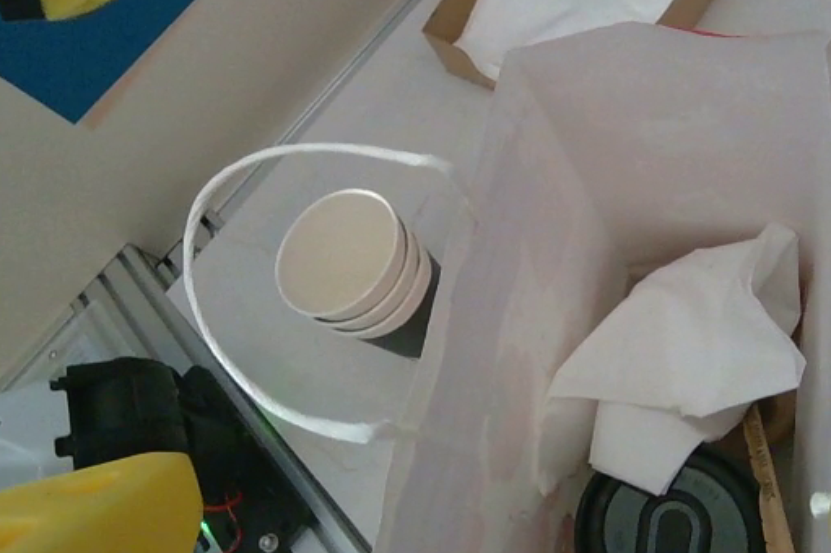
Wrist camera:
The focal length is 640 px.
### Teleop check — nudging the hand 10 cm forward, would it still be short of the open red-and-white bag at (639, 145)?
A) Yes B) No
A)

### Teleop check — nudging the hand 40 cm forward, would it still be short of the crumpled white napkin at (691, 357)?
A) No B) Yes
A)

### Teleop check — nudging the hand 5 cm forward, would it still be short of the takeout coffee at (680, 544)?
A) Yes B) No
A)

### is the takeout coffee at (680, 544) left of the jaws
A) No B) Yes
A)

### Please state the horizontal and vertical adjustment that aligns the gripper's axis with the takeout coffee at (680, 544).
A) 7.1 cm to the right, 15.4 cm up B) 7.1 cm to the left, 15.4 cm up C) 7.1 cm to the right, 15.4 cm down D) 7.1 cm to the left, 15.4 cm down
C)

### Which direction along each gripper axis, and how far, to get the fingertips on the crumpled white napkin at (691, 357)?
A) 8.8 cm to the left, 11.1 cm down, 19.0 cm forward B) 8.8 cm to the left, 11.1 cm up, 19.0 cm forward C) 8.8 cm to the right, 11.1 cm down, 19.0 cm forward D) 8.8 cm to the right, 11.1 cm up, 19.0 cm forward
C)

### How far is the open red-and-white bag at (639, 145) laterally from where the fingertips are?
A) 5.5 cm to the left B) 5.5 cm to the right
B)

